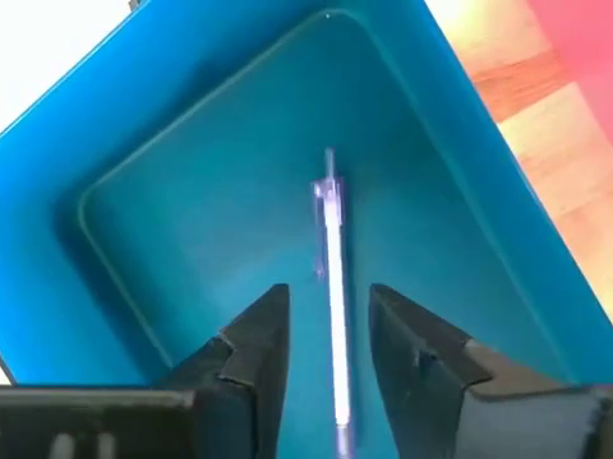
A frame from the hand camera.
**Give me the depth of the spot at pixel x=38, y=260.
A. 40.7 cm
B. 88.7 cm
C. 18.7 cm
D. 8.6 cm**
C. 18.7 cm

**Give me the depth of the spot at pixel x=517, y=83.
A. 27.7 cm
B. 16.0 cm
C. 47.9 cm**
B. 16.0 cm

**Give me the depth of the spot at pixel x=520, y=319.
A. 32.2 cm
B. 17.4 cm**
B. 17.4 cm

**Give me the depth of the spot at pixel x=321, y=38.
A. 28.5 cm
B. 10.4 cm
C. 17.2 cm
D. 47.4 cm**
C. 17.2 cm

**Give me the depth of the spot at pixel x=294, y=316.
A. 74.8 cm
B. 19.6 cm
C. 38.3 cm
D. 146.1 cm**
B. 19.6 cm

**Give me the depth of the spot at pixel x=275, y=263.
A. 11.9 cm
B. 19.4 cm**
B. 19.4 cm

